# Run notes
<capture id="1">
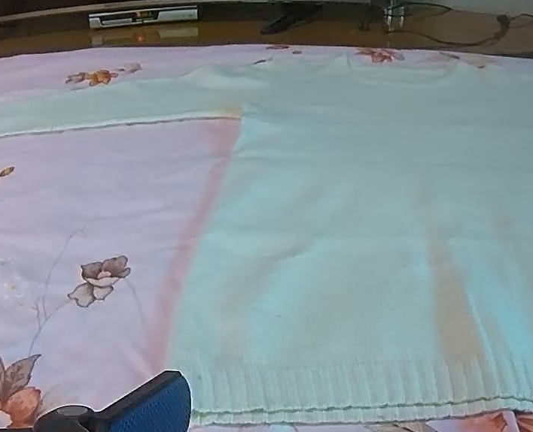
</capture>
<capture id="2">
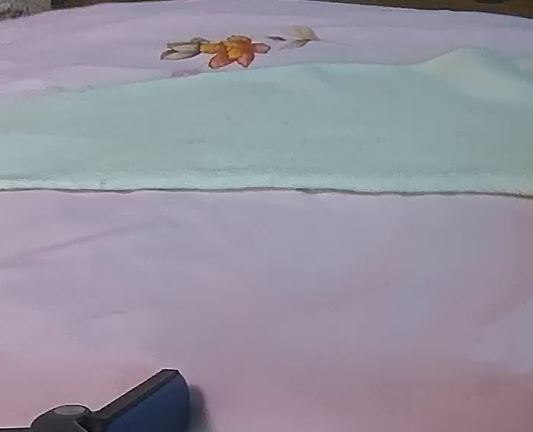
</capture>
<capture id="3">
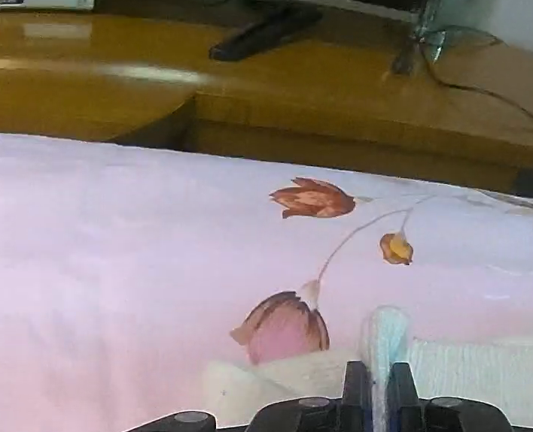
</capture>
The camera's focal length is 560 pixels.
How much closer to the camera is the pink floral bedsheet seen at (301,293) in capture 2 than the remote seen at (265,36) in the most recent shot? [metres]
0.444 meters.
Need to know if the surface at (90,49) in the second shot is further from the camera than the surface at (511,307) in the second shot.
Yes.
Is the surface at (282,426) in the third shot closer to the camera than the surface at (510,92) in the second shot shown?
Yes.
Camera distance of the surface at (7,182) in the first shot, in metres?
0.499 meters.
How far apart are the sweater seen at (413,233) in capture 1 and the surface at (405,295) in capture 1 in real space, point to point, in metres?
0.068 meters.
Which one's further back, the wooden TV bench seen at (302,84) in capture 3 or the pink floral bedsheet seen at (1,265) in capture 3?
The wooden TV bench.
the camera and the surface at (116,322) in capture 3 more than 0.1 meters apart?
Yes.
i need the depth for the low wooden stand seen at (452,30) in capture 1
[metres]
1.193 meters.
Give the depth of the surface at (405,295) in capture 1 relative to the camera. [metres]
0.344 meters.
